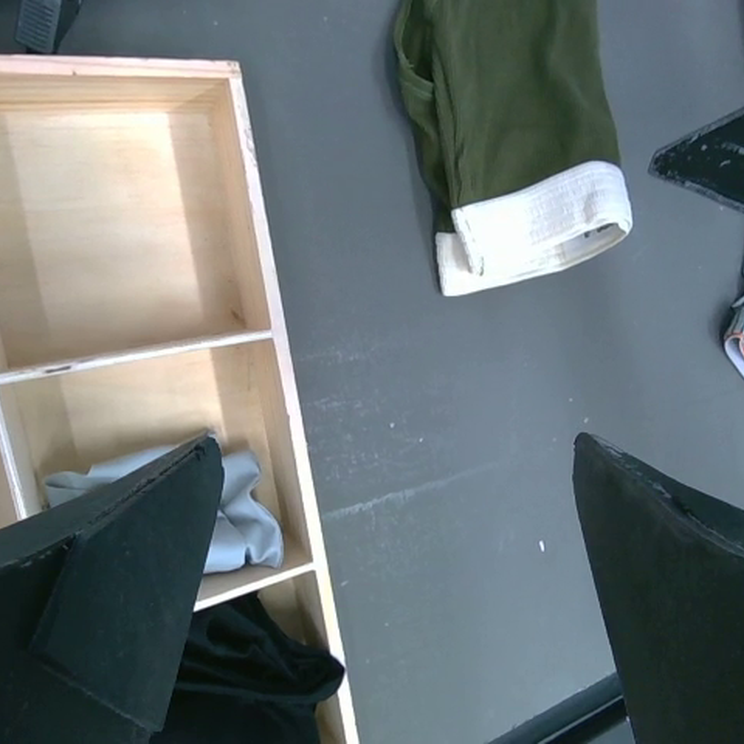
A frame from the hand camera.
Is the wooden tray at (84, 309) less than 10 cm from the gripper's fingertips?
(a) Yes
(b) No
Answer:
b
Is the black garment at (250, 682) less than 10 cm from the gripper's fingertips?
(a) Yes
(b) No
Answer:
b
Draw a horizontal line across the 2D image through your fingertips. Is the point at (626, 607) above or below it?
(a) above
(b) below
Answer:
b
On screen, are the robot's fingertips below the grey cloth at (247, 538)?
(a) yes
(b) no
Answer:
b
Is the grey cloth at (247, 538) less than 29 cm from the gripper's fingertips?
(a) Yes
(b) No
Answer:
a
